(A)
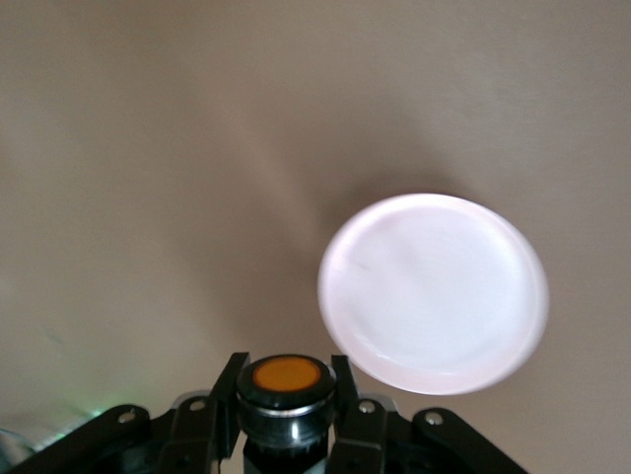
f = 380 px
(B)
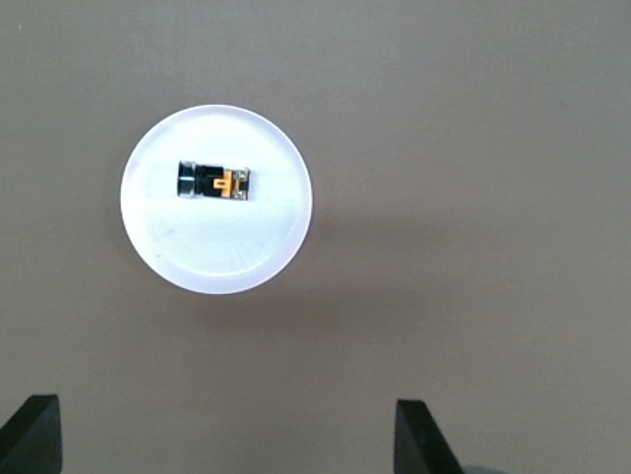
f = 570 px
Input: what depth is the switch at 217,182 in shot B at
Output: 54.6 centimetres
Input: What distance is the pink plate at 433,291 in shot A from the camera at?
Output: 33.3 centimetres
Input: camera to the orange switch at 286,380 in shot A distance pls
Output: 12.7 centimetres
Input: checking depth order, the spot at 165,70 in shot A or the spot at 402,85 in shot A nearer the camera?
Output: The spot at 402,85 in shot A
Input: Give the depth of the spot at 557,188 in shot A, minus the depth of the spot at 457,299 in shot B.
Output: -30.7 centimetres
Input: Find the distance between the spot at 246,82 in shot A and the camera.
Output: 34.6 centimetres
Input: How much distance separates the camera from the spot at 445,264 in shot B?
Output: 59.2 centimetres
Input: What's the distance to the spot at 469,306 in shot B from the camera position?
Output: 60.3 centimetres
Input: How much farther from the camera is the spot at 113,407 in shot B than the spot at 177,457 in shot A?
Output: 50.6 centimetres
